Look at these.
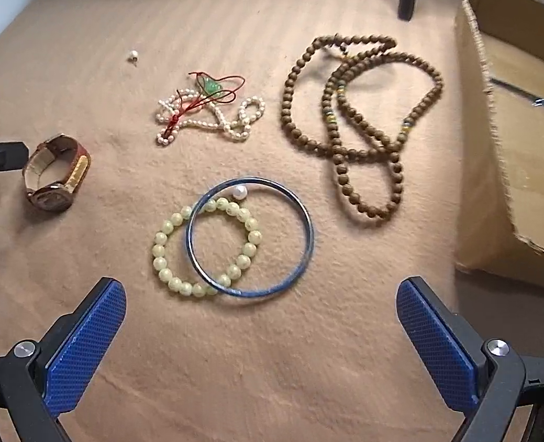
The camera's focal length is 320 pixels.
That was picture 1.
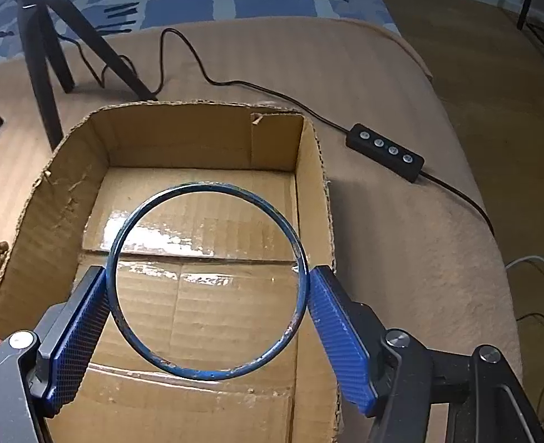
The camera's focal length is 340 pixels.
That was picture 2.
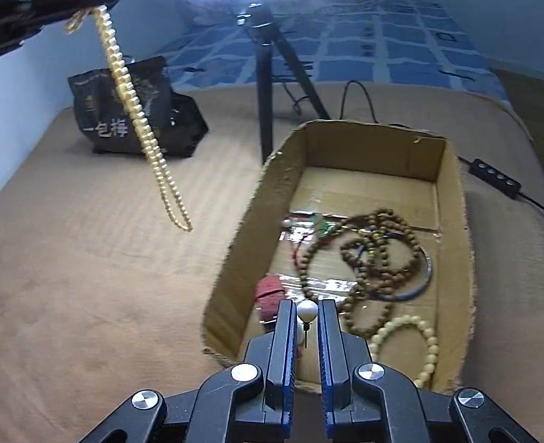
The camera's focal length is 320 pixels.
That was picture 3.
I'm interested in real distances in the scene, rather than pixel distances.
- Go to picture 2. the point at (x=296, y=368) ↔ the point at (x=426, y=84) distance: 331 mm
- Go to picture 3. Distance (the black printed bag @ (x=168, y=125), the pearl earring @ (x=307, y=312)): 366 mm
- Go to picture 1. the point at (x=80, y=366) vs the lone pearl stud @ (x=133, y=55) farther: The lone pearl stud @ (x=133, y=55)
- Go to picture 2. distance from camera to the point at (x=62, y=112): 303 mm
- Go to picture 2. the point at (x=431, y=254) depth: 238 mm
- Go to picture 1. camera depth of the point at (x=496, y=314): 152 mm
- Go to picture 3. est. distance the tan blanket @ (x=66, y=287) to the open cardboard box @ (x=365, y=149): 386 mm
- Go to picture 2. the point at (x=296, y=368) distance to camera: 190 mm
